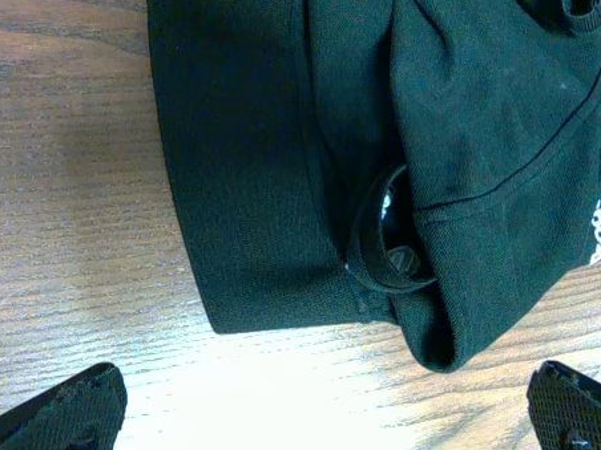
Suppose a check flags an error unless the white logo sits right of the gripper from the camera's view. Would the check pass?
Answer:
yes
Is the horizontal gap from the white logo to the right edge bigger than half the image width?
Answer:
no
